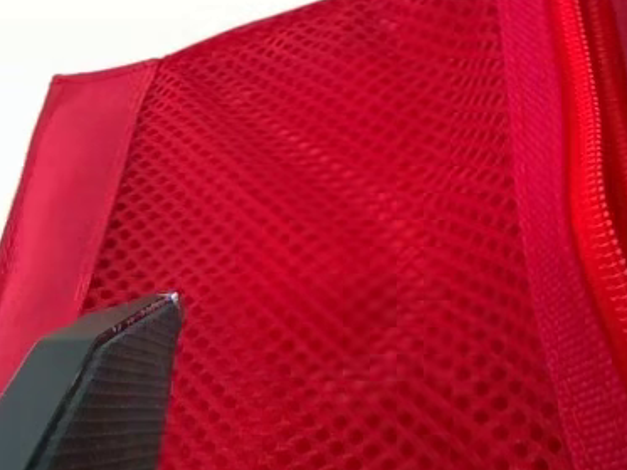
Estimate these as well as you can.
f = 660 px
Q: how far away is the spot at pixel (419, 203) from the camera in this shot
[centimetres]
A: Roughly 12.6 centimetres
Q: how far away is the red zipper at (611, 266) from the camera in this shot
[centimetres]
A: Roughly 9.5 centimetres
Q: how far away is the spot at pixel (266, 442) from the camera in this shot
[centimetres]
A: Roughly 11.3 centimetres
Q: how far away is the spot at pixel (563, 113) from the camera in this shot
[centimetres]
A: Roughly 11.7 centimetres
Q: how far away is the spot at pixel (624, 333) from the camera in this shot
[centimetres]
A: Roughly 9.0 centimetres
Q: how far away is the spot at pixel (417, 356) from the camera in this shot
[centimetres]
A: Roughly 11.0 centimetres
